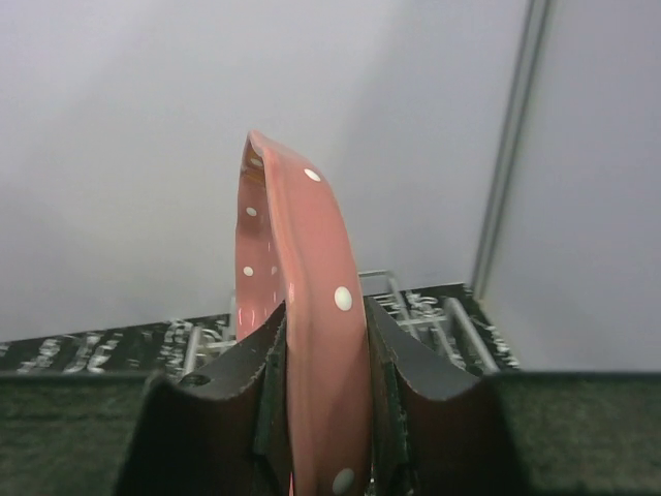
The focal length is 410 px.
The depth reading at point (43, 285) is 71.3 cm.
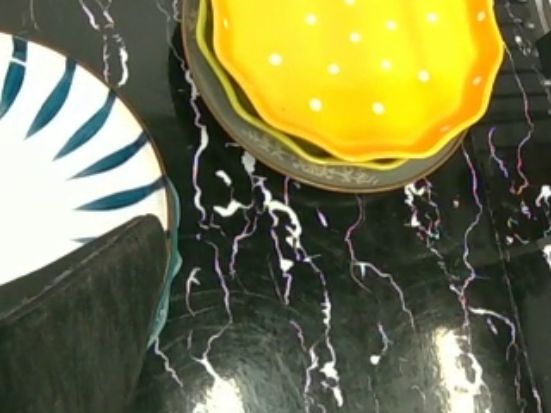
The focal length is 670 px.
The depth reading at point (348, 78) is 41.7 cm.
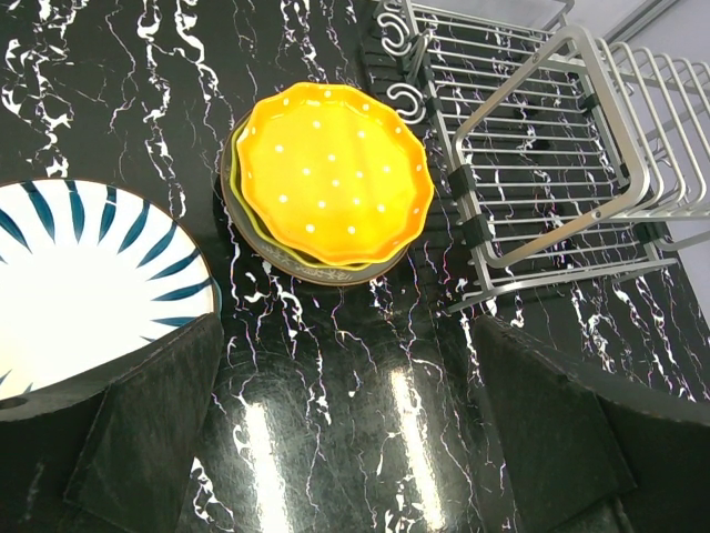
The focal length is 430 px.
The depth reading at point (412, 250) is 50.1 cm.
